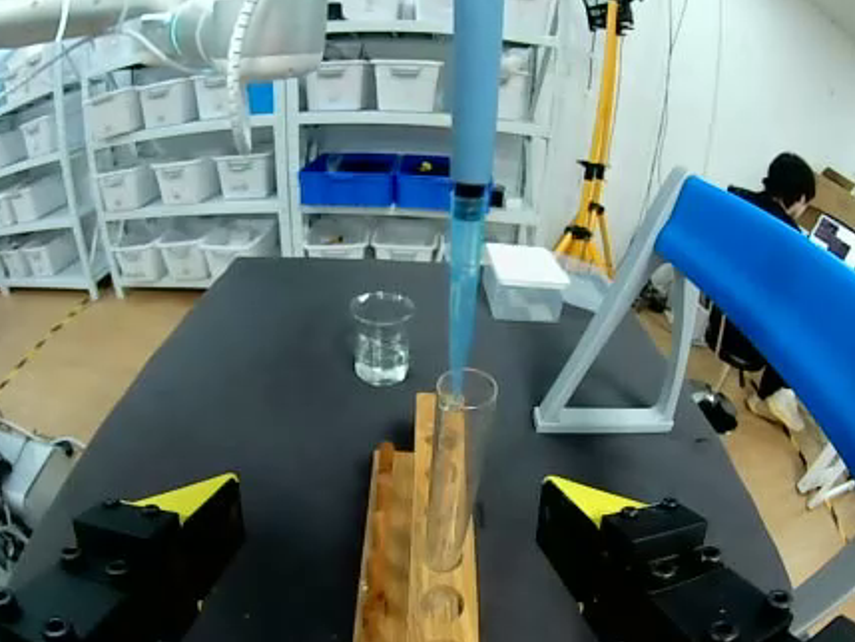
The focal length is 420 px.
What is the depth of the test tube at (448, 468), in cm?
16.2
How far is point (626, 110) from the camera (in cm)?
185.9
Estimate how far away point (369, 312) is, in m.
0.44
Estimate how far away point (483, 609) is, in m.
0.24
